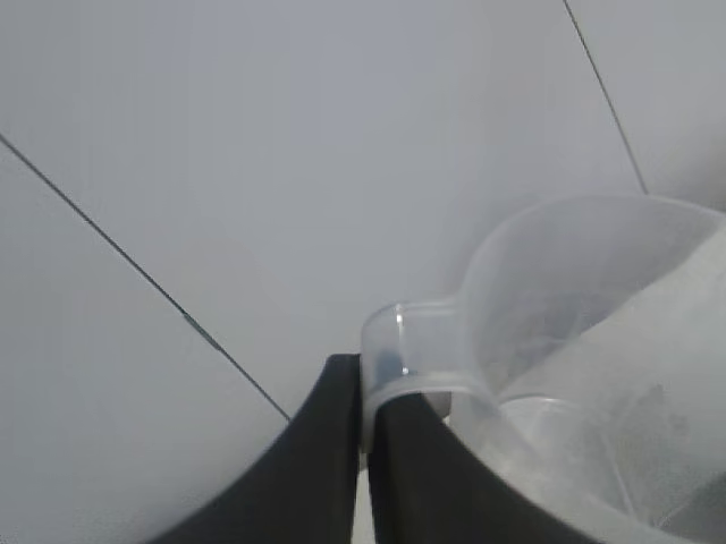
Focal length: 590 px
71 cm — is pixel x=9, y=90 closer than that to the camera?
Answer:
Yes.
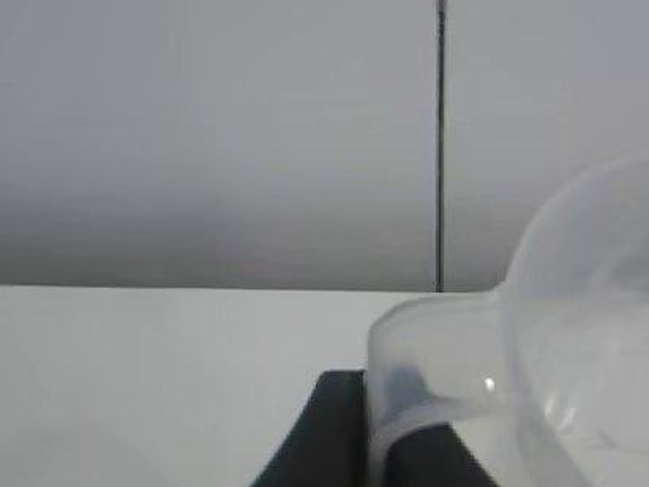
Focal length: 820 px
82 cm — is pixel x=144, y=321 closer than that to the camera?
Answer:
Yes.
